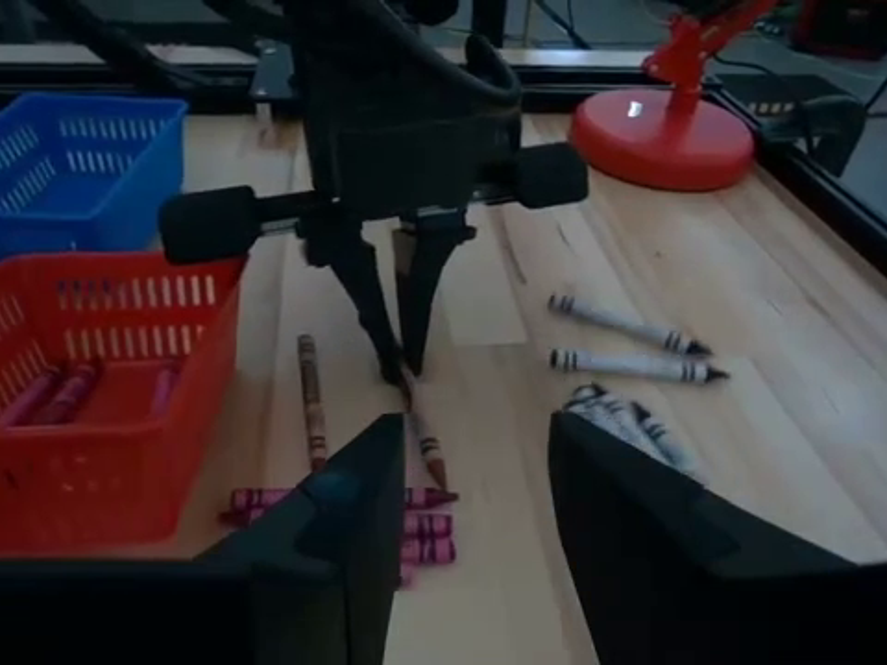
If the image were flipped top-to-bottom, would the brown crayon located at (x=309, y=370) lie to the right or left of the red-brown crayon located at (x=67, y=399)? right
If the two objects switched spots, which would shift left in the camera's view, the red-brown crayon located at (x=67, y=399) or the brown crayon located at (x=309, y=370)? the brown crayon
